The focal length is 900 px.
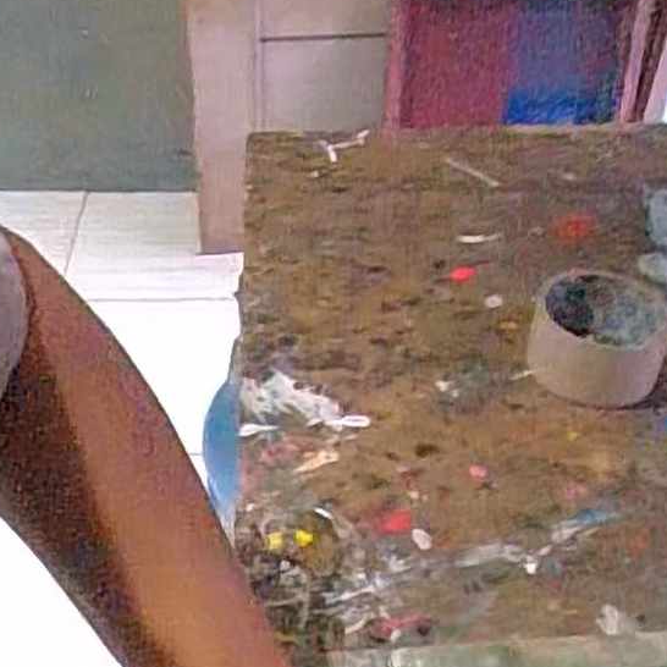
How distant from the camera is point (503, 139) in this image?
0.866 meters

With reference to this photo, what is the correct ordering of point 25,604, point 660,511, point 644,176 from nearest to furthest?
point 660,511, point 644,176, point 25,604

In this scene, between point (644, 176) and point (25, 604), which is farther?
point (25, 604)

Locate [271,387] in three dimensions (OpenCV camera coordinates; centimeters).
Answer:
(-4.0, 3.5, 57.9)

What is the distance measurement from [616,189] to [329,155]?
0.252 m

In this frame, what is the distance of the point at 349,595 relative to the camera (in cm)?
46.2

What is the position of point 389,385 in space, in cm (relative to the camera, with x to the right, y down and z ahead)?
(3.6, 3.4, 58.5)

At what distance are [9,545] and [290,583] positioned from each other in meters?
0.636

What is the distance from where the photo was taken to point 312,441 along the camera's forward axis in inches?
21.46

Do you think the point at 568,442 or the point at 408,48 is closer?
the point at 568,442

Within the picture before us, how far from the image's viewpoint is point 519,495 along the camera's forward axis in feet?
1.698

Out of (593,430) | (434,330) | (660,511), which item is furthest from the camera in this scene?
(434,330)

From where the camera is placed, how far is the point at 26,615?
3.408ft

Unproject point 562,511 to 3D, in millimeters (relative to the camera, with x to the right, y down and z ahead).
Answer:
(129, 100, 510)

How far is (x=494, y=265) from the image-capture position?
2.290ft

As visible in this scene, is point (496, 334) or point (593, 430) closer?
point (593, 430)

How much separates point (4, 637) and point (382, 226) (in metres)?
0.691

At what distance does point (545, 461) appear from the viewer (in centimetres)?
54.2

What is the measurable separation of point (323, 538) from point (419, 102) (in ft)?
5.126

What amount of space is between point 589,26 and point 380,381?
4.396 feet

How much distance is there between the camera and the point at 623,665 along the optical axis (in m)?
0.391

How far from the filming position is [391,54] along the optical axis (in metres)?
1.792

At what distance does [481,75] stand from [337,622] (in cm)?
154.1
